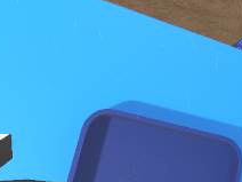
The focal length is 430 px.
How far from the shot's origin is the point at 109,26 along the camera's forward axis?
51.4 centimetres

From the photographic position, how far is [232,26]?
3.669 feet

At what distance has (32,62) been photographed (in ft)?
1.64

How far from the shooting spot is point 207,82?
515mm

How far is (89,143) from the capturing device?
489 mm

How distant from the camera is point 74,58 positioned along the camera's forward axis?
50.5 cm

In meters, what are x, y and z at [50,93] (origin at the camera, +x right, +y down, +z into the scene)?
(-0.074, 0.002, 0.496)

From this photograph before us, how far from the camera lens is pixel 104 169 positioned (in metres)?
0.49

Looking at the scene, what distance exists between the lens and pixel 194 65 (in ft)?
1.69
